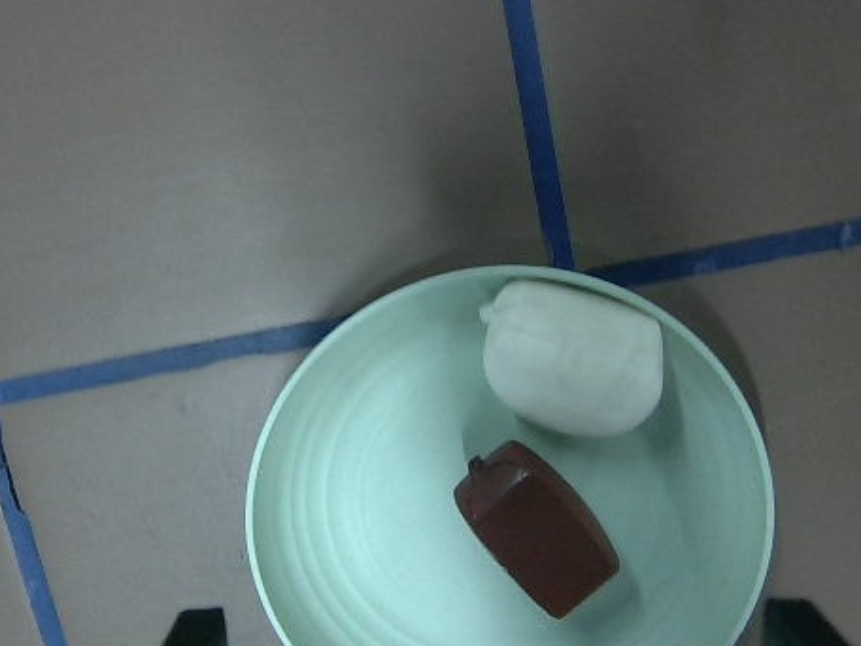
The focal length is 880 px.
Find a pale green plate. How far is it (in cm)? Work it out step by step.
Pixel: (384, 594)
Opposite edges: (248, 512), (771, 512)
Size in pixels = 771 − 248 = 523 px
Physical size ≈ 19.7 cm
Depth = focal length × physical size / size in pixels = 880 × 19.7 / 523 = 33.1 cm
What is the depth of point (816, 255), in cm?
33.3
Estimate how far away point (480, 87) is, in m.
0.324
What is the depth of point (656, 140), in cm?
32.6
